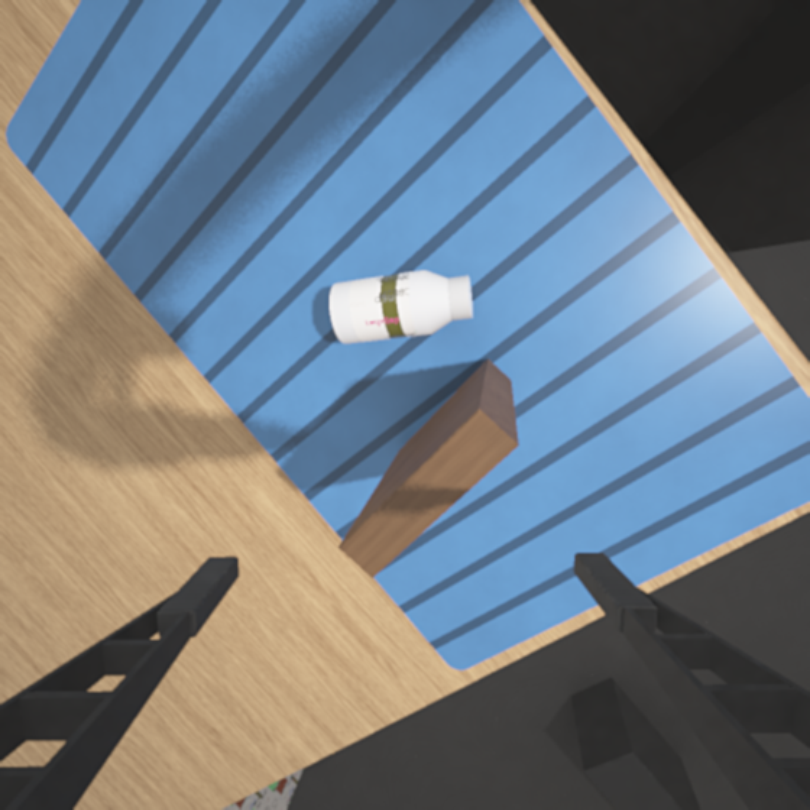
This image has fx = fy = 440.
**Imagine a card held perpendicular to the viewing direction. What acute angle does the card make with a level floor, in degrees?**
19

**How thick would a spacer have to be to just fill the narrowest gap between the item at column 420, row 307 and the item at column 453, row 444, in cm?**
3.5

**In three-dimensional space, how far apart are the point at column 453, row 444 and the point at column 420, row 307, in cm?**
12.8

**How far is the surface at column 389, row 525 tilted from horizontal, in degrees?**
0

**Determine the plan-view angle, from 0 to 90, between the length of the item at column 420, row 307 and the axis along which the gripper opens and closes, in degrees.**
7

